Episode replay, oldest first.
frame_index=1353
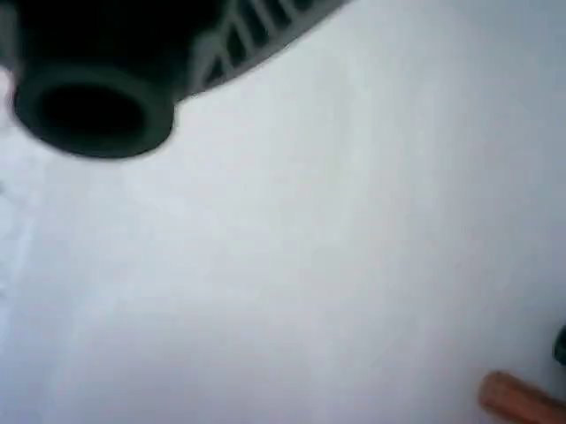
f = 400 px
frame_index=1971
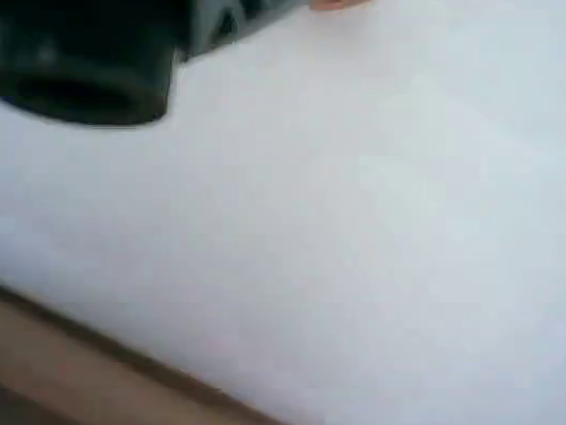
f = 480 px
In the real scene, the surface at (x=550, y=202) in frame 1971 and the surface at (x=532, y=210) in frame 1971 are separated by 1 centimeter, point to point.
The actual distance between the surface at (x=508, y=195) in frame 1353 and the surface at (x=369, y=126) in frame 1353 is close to 8 centimeters.
